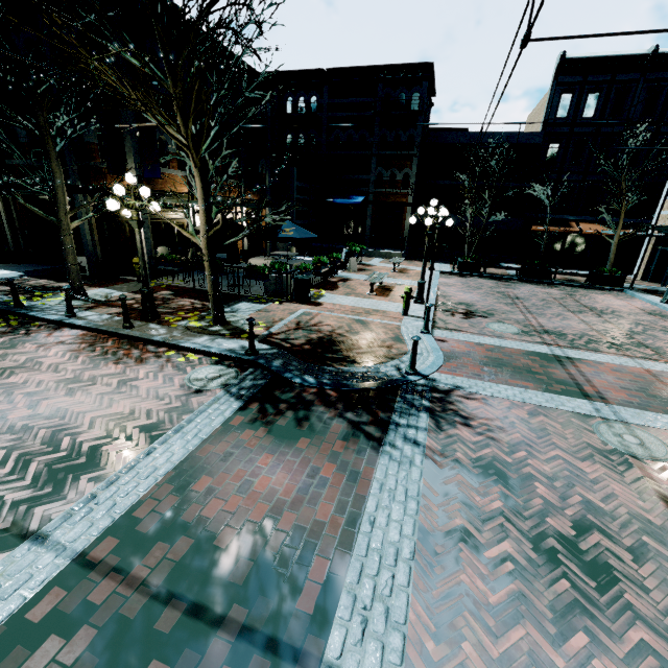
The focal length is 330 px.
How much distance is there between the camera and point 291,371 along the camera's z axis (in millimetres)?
7047

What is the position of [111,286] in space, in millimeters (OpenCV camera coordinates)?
(-8324, -1774, 12477)

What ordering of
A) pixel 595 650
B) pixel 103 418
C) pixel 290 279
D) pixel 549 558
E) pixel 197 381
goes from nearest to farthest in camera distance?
pixel 595 650 → pixel 549 558 → pixel 103 418 → pixel 197 381 → pixel 290 279

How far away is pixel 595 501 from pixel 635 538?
507 millimetres

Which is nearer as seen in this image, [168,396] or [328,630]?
[328,630]

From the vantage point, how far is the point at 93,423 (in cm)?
516

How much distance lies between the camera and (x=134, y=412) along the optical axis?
5477 millimetres

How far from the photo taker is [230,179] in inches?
702

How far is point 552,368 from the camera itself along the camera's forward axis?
8.04 m

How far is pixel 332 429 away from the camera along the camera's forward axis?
5.34m

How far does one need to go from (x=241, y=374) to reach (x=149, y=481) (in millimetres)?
2972

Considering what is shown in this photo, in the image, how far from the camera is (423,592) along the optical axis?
3121 mm

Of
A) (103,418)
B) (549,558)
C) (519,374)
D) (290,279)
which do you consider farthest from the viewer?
(290,279)

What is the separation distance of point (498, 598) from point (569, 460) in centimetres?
277

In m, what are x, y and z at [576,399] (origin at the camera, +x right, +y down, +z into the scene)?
(4.88, 1.31, 6.71)

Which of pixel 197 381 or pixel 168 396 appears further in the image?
pixel 197 381

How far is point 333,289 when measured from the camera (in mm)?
14195

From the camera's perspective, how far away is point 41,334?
8266mm

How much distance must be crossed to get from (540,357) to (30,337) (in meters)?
12.7

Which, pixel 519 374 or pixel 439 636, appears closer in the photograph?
pixel 439 636

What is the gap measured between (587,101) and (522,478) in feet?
96.9

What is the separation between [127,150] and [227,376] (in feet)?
34.3

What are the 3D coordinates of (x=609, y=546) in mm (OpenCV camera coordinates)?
(3028, 2339, 3678)
